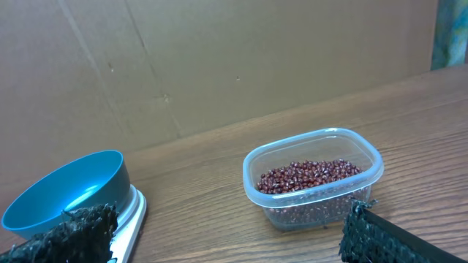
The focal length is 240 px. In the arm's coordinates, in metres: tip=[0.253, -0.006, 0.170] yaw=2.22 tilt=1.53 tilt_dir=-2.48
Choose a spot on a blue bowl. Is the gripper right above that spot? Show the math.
Blue bowl: pixel (86, 183)
Where the gripper would land: below the picture
Offset right in the picture ≈ -0.312 m
Offset up in the picture ≈ 0.264 m
Picture right, in the arm's axes = (cos(yaw), sin(yaw)) = (cos(2.22), sin(2.22)) = (-0.605, 0.797)
Picture up, in the arm's axes = (-sin(yaw), cos(yaw)) = (-0.797, -0.605)
Move = offset right * picture right + offset up * picture up = -0.312 * (-0.605, 0.797) + 0.264 * (-0.797, -0.605) = (-0.022, -0.408) m
New position = tip + move = (0.253, -0.006) + (-0.022, -0.408) = (0.231, -0.414) m
Length of the move = sqrt((-0.022)^2 + (-0.408)^2) = 0.409 m
Lined up (within 0.02 m)? 0.409 >= 0.02, so no
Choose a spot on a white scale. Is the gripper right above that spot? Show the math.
White scale: pixel (132, 212)
Where the gripper would land: below the picture
Offset right in the picture ≈ -0.206 m
Offset up in the picture ≈ 0.199 m
Picture right, in the arm's axes = (cos(yaw), sin(yaw)) = (cos(2.22), sin(2.22)) = (-0.605, 0.797)
Picture up, in the arm's axes = (-sin(yaw), cos(yaw)) = (-0.797, -0.605)
Move = offset right * picture right + offset up * picture up = -0.206 * (-0.605, 0.797) + 0.199 * (-0.797, -0.605) = (-0.034, -0.285) m
New position = tip + move = (0.253, -0.006) + (-0.034, -0.285) = (0.219, -0.291) m
Length of the move = sqrt((-0.034)^2 + (-0.285)^2) = 0.287 m
Lined up (within 0.02 m)? 0.287 >= 0.02, so no
